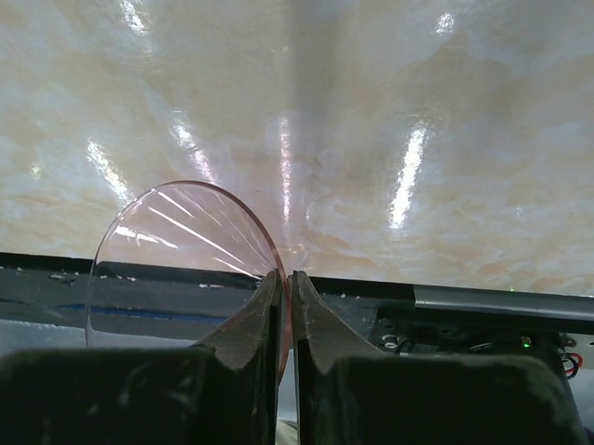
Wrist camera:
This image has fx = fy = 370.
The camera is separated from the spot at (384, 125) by 13.6 centimeters.
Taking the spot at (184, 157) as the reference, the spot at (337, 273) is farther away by 7.1 centimeters.
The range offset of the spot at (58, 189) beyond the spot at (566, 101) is 7.3 centimeters.
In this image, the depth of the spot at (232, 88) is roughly 13.0 centimeters.
